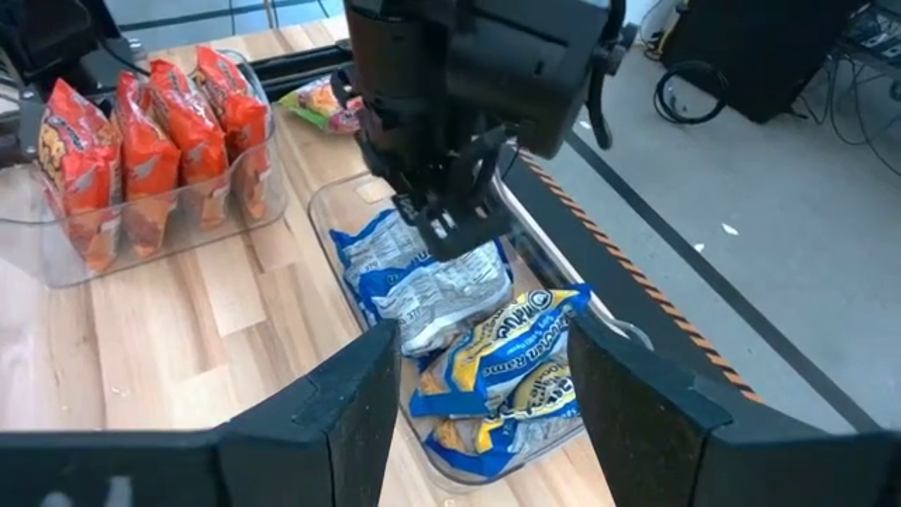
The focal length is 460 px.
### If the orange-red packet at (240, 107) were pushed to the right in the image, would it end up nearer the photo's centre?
yes

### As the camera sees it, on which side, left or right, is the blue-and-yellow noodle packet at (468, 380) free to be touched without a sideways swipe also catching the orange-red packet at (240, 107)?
right

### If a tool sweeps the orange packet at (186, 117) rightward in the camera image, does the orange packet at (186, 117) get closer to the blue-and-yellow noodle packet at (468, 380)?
yes

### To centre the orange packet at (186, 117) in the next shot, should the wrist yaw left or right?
left

